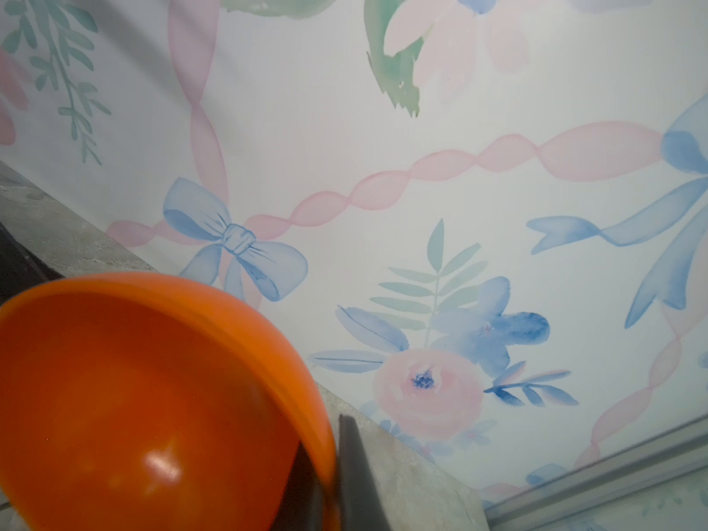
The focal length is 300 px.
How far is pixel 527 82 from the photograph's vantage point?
22.6 centimetres

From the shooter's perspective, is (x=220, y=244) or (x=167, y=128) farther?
(x=220, y=244)

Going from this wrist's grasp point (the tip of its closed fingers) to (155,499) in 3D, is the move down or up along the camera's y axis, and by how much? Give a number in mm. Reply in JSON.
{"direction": "down", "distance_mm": 32}

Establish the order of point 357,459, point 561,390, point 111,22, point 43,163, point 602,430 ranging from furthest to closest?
point 602,430
point 561,390
point 43,163
point 111,22
point 357,459

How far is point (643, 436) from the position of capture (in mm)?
381

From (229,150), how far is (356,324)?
0.20m

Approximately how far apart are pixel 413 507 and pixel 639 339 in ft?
0.92

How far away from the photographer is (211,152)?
9.45 inches

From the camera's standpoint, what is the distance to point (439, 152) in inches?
9.65

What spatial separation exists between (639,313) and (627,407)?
0.12 metres

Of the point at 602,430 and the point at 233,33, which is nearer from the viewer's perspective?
the point at 233,33

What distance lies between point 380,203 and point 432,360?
0.18 metres

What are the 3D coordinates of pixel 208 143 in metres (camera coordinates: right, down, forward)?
(-0.121, -0.095, 0.237)

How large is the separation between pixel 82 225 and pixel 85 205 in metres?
0.02

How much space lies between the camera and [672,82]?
22.8 centimetres

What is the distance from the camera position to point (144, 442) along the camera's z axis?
0.11m

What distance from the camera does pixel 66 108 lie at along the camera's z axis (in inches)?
8.68

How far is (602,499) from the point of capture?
384mm

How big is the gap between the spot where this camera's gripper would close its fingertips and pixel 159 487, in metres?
0.07

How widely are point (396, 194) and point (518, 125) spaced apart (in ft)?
0.33

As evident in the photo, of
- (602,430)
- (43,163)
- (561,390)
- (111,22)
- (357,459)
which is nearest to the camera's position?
(357,459)

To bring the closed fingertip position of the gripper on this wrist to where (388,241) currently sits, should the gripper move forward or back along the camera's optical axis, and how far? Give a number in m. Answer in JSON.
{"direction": "forward", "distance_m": 0.183}

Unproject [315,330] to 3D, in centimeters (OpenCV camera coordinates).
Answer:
(-4.4, 6.6, 31.8)

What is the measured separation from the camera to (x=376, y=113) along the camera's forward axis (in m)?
0.23

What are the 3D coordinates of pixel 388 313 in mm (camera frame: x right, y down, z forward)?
(33, 46, 310)

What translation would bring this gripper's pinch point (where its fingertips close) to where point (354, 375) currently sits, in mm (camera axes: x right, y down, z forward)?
(8, 69, 251)

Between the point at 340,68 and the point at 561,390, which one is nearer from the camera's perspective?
the point at 340,68
